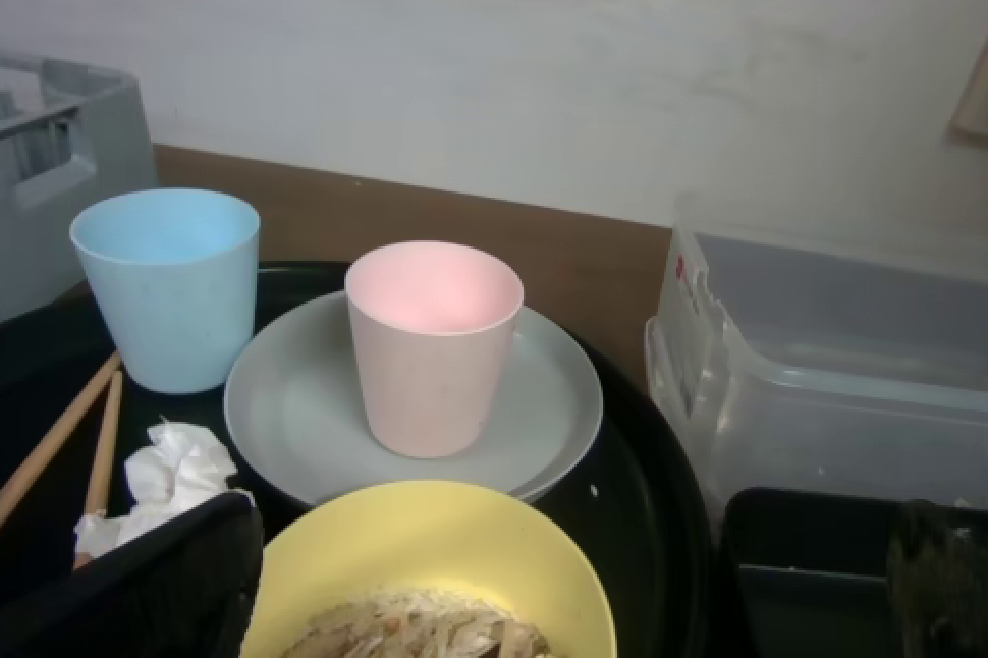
The bowl lies at roughly 251 millimeters from the camera.
Taking depth into account, the small white tissue @ x=180, y=471 and the bowl @ x=420, y=534 are 90 millimeters apart.
Of the round tray @ x=3, y=381 and the small white tissue, nearest the camera position is the small white tissue.
